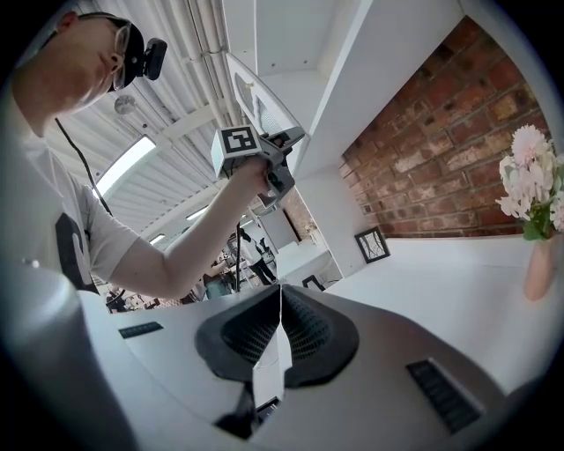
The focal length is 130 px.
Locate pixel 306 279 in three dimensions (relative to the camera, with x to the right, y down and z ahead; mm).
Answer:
(194, 487, 1070)

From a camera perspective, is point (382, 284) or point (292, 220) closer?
point (382, 284)

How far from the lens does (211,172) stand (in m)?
2.63

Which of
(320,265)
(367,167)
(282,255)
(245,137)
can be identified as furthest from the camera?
(282,255)

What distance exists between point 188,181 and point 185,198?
721mm

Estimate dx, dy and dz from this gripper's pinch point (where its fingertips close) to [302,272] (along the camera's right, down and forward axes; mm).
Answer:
(175, 384, 1001)

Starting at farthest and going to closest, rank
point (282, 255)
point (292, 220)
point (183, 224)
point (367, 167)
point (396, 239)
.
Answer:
point (183, 224)
point (292, 220)
point (282, 255)
point (367, 167)
point (396, 239)

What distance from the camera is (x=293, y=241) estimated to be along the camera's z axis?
2.42 meters

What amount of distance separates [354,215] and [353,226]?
0.06 meters

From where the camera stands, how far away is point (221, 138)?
0.19m

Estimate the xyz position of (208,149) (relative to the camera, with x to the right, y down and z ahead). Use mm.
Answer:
(-1325, -1293, 2015)

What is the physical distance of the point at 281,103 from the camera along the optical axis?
0.30 m

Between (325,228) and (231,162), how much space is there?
47.2 cm

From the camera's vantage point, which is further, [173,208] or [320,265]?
[173,208]

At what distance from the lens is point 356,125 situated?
1.037ft

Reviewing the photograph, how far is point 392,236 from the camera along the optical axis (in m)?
0.55

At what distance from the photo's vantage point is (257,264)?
280.8 cm

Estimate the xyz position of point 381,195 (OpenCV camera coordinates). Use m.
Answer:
(0.440, -0.118, 0.518)

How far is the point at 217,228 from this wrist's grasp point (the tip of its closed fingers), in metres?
0.16

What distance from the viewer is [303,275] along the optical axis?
110.5 centimetres

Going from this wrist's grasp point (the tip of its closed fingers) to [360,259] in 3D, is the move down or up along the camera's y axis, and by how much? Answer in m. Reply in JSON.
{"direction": "down", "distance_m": 0.125}

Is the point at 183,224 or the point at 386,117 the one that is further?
the point at 183,224

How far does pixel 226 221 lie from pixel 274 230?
2.46 m

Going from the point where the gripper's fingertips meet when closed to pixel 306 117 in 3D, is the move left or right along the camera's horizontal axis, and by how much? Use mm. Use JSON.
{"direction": "right", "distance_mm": 68}

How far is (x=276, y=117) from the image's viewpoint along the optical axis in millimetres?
341

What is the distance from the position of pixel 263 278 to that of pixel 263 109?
2891mm

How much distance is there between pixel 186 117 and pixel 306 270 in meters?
2.27
